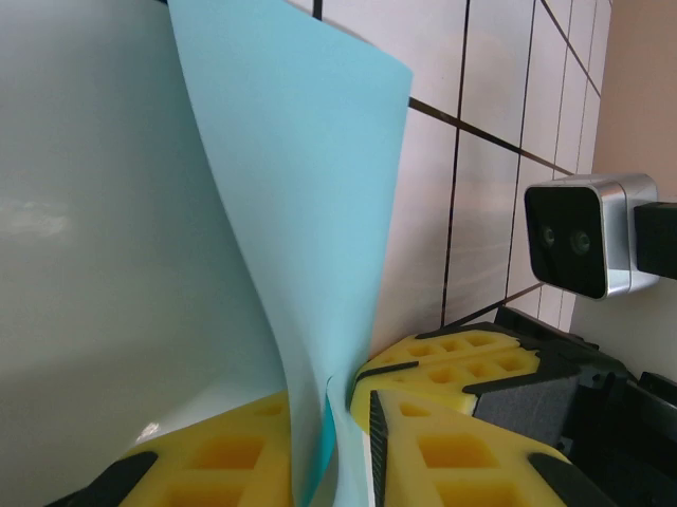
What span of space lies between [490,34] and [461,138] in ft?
0.203

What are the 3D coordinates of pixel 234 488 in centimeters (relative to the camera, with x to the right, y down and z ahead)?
(-1.4, 3.3, 5.8)

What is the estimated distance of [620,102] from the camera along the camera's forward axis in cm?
51.8

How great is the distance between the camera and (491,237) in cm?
24.8

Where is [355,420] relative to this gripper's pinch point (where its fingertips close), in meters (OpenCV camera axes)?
(0.005, 0.022, 0.048)

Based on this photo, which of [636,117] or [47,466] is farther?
[636,117]

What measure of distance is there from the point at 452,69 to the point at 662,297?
0.400ft

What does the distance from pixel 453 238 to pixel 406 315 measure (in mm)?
52

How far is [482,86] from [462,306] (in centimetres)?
11.6

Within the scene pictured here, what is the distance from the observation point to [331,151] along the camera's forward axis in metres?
0.126

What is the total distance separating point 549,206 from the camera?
0.533ft

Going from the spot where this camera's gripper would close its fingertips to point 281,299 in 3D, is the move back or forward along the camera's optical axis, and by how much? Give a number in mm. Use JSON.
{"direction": "forward", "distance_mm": 22}

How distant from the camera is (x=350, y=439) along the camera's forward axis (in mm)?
144

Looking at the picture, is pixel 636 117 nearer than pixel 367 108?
No

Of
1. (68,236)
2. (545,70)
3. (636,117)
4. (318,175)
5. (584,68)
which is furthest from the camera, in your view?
(636,117)

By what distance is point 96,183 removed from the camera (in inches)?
3.05

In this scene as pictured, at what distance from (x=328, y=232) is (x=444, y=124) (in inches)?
3.58

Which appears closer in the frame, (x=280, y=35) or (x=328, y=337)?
(x=280, y=35)

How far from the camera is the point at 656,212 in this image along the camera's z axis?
131mm

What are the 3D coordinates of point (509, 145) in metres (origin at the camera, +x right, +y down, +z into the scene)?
(0.106, -0.068, 0.255)

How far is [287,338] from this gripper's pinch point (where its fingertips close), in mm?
30

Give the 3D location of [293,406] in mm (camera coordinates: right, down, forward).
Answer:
(-8, 28, 78)

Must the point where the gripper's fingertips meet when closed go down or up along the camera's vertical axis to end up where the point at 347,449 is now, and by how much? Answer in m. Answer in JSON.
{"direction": "down", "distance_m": 0.031}

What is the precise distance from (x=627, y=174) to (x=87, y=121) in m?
0.160

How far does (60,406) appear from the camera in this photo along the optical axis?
7.7 centimetres

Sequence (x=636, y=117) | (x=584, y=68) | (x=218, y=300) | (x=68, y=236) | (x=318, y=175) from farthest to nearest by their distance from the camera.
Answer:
(x=636, y=117), (x=584, y=68), (x=318, y=175), (x=218, y=300), (x=68, y=236)

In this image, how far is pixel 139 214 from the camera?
8.4 centimetres
